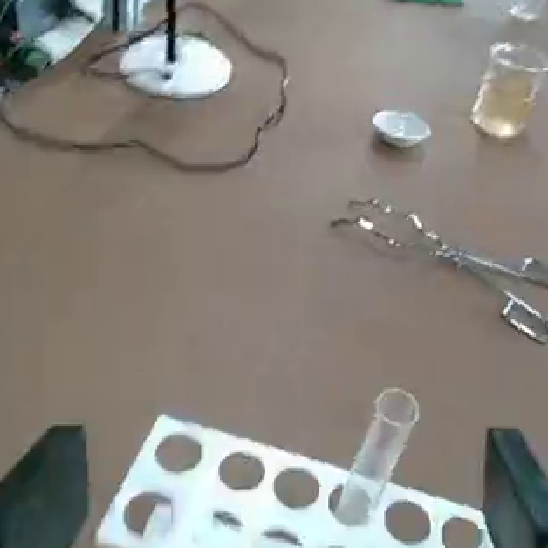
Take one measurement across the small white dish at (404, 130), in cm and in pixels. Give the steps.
Real size ≈ 6.7 cm
Edge pixels: (376, 129), (430, 129)
Size in pixels = 430 - 376 = 54 px
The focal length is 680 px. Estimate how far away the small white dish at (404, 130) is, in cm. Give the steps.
Depth = focal length × real size / size in pixels = 680 × 6.7 / 54 = 84.4 cm
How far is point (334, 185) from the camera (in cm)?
72.0
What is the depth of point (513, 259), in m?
0.670
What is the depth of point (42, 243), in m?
0.577
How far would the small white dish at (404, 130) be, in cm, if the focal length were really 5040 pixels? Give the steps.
Depth = focal length × real size / size in pixels = 5040 × 6.7 / 54 = 625.3 cm
